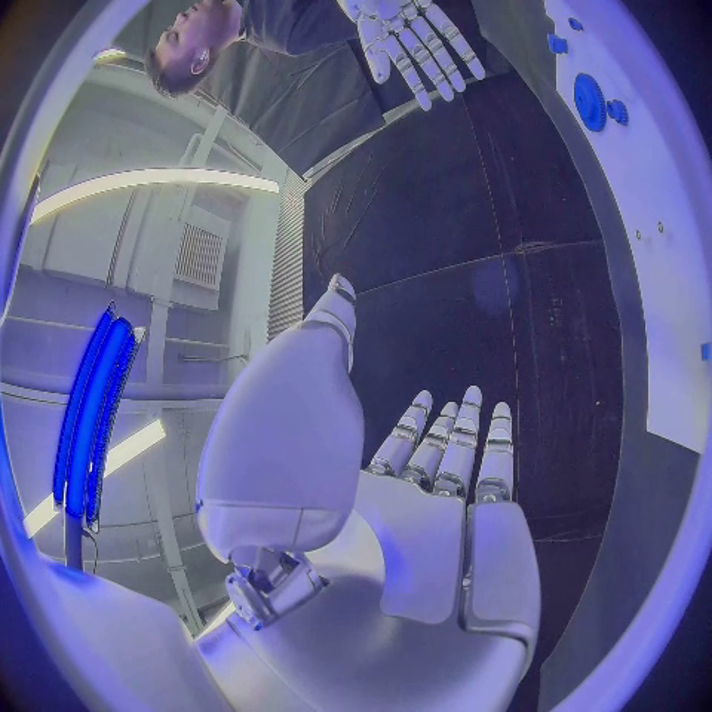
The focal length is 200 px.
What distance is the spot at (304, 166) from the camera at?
107.1 centimeters

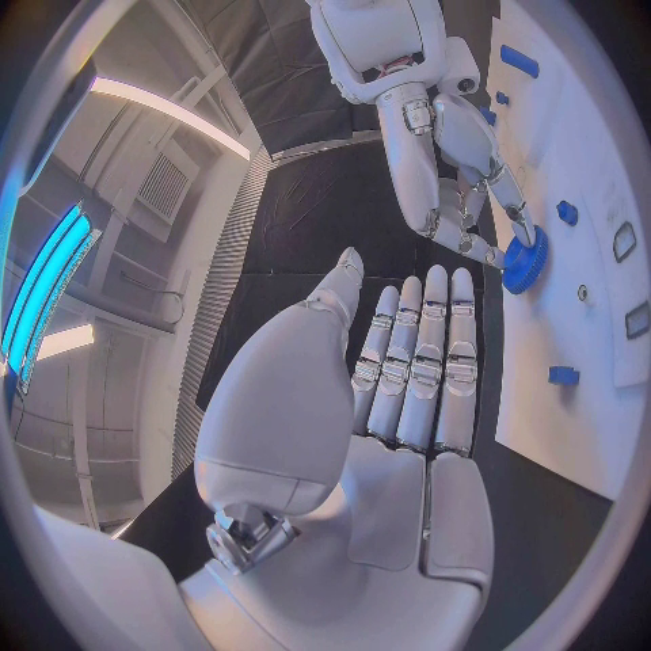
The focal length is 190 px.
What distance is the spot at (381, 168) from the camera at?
82.9 centimeters

